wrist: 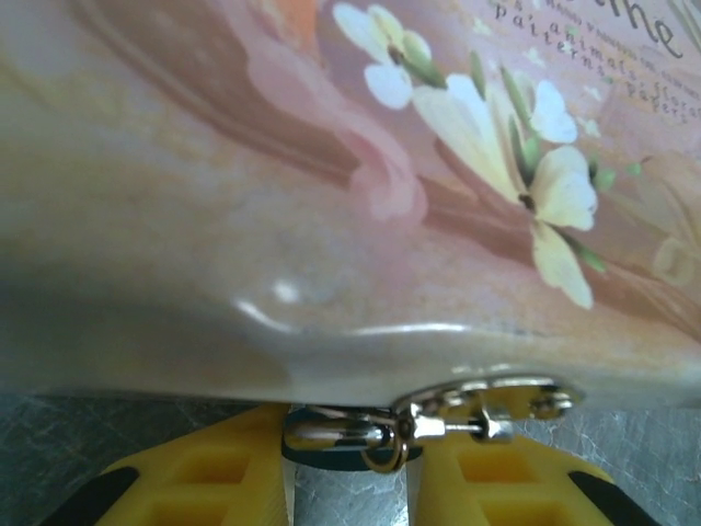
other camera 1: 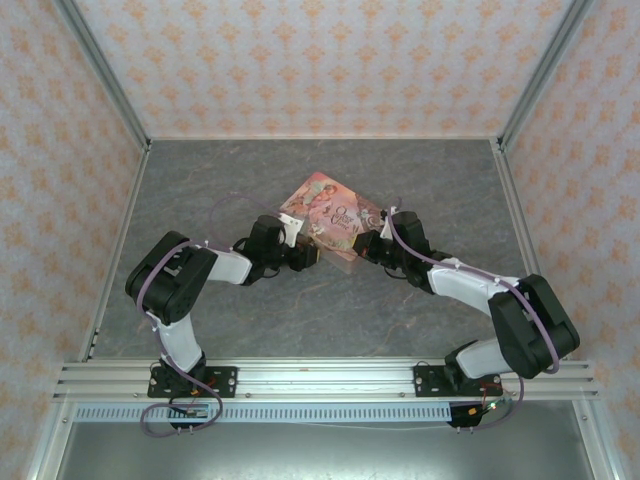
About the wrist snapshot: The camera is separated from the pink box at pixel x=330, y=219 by 4.9cm.
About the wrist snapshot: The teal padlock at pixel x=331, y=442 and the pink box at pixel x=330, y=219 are 3.5cm apart.
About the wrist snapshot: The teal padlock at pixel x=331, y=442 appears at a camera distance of 6.4cm.
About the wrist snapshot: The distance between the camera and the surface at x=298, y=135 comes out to 4.9cm.
